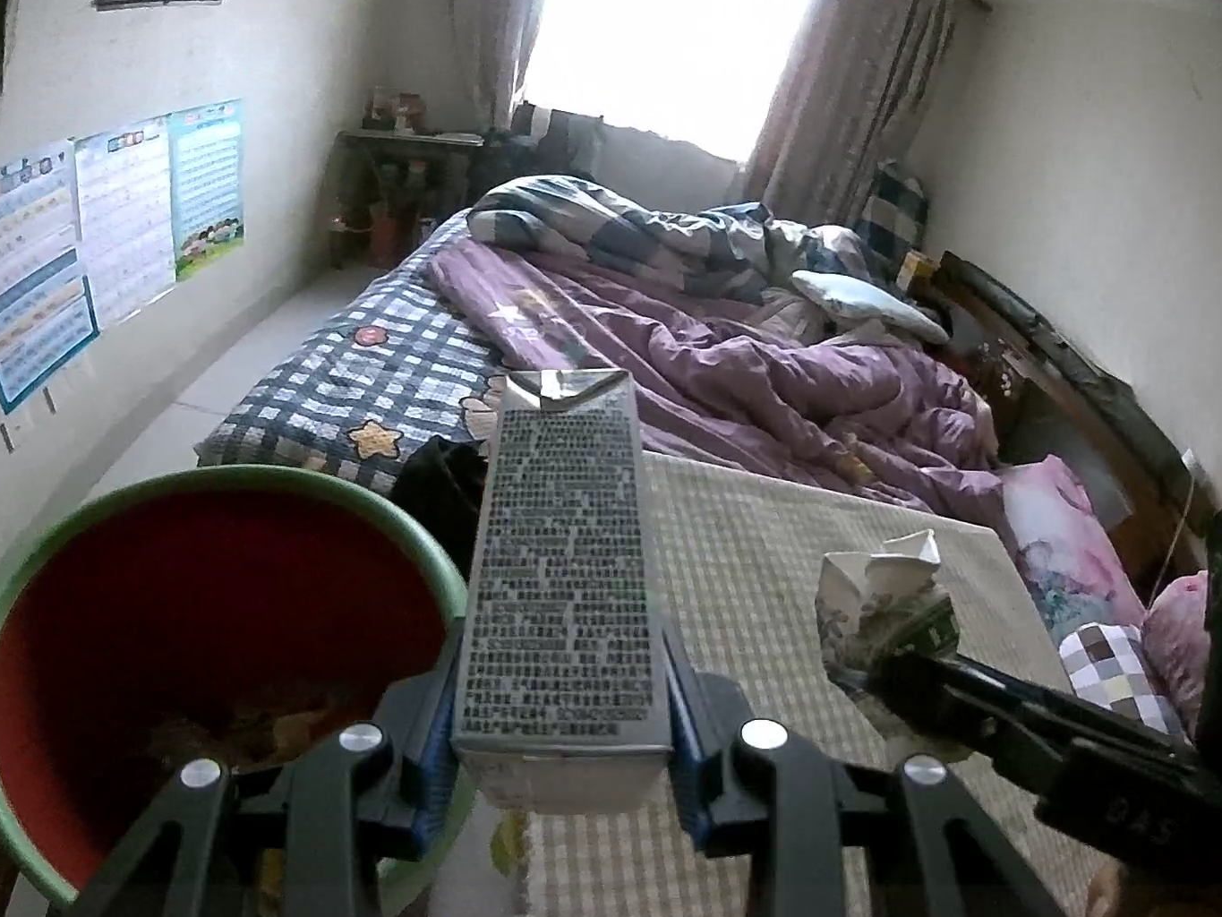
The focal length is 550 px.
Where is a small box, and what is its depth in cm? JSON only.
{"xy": [560, 706], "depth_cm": 8.5}
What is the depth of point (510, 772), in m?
0.089
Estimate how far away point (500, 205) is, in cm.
146.8
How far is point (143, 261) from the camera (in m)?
1.128
